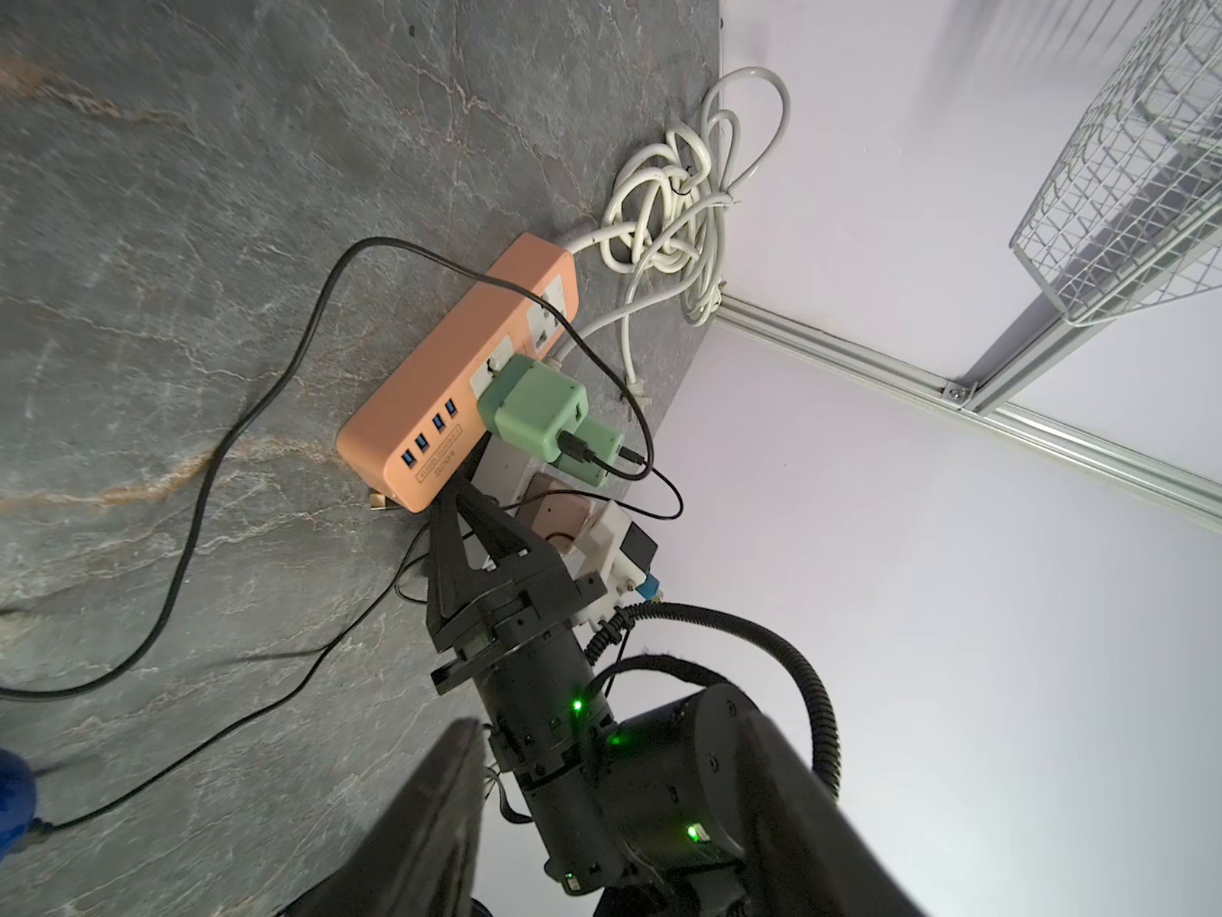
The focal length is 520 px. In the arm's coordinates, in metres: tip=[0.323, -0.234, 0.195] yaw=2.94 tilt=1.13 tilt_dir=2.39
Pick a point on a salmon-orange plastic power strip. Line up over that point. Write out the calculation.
Salmon-orange plastic power strip: pixel (433, 374)
Spot straight below the gripper: (54, 381)
Offset right in the image ≈ 0.102 m
Offset up in the image ≈ -0.080 m
Image right, in the arm's axes = (cos(yaw), sin(yaw)) = (cos(2.94), sin(2.94)) = (-0.980, 0.200)
Image up, in the arm's axes = (-sin(yaw), cos(yaw)) = (-0.200, -0.980)
Move = offset right × image right + offset up × image up = 0.102 × (-0.980, 0.200) + (-0.080) × (-0.200, -0.980) = (-0.084, 0.099) m
New position = tip + move = (0.323, -0.234) + (-0.084, 0.099) = (0.239, -0.135) m
Distance to move = √((-0.084)² + 0.099²) = 0.130 m
Already lined up (within 0.02 m)? 0.130 ≥ 0.02, so no
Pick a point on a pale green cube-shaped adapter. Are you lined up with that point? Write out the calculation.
Pale green cube-shaped adapter: pixel (532, 410)
Spot straight below the gripper: (54, 381)
Offset right in the image ≈ 0.121 m
Offset up in the image ≈ -0.101 m
Image right, in the arm's axes = (cos(yaw), sin(yaw)) = (cos(2.94), sin(2.94)) = (-0.980, 0.200)
Image up, in the arm's axes = (-sin(yaw), cos(yaw)) = (-0.200, -0.980)
Move = offset right × image right + offset up × image up = 0.121 × (-0.980, 0.200) + (-0.101) × (-0.200, -0.980) = (-0.098, 0.123) m
New position = tip + move = (0.323, -0.234) + (-0.098, 0.123) = (0.225, -0.111) m
Distance to move = √((-0.098)² + 0.123²) = 0.157 m
Lined up (within 0.02 m)? 0.157 ≥ 0.02, so no
